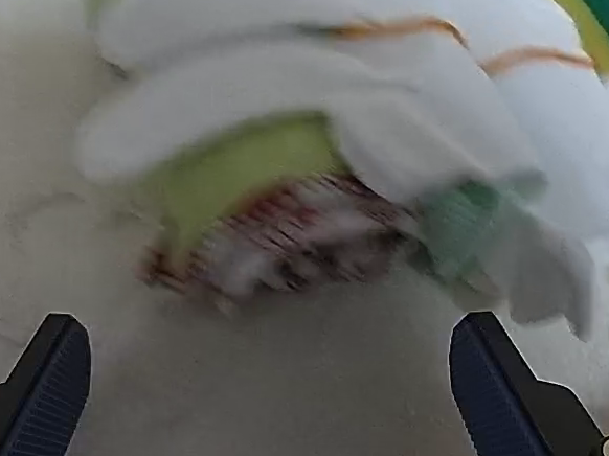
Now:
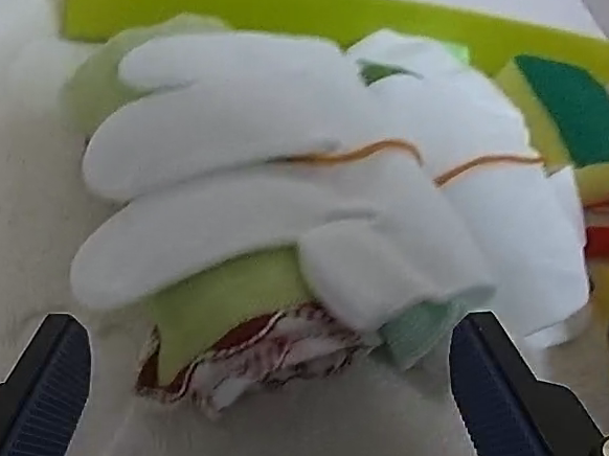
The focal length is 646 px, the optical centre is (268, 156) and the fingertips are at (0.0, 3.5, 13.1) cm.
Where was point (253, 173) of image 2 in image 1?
[281, 42]
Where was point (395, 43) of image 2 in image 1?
out of view
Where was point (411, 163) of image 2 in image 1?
[454, 44]
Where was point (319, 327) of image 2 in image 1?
[349, 200]
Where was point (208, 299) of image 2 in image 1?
[228, 170]
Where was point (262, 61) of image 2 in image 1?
out of view
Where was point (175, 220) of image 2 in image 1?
[193, 87]
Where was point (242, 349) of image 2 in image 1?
[263, 219]
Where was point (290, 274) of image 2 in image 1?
[319, 144]
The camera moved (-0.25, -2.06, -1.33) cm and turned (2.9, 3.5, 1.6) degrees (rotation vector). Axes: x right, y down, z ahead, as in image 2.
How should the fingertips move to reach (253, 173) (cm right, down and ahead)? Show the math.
In image 1: (281, 42)
Lens distortion: small
Without the rotation = (281, 42) rotated by (-2.9, -3.5, -1.6) degrees = (239, 76)
Parallax in y = 76 - 173 = -97 px
Pixels from centre = 76 - 156 = -80 px
Depth = (focal length * move down - pixels from centre * move ahead) / parallax = (646 * (-2.06) - (-80) * (-1.33)) / (-97) = (-1330.76 - 106.4) / (-97) = -1437.16 / (-97) = 14.8 cm
Right of the camera = (x - centre x) * depth / focal length = (253 - 268) * 14.8 / 646 = -0.3 cm
Down from the camera = (y - centre y) * depth / focal length = (173 - 156) * 14.8 / 646 = 0.4 cm
From the fingertips = (right, down, depth) - fingertips = (-0.3, 0.4, 14.8) - (0.0, 3.5, 13.1) = (-0.3, -3.1, 1.7) cm
Between the fingers? no
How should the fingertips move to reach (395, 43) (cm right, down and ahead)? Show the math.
In image 1: out of view, so can't triangulate
Estimated depth ~ 19.8 cm
Right of the camera = (x - centre x) * depth / focal length = (395 - 268) * 19.8 / 646 = 3.9 cm
Down from the camera = (y - centre y) * depth / focal length = (43 - 156) * 19.8 / 646 = -3.5 cm
From the fingertips = (right, down, depth) - fingertips = (3.9, -3.5, 19.8) - (0.0, 3.5, 13.1) = (3.9, -7.0, 6.7) cm
Between the fingers? no
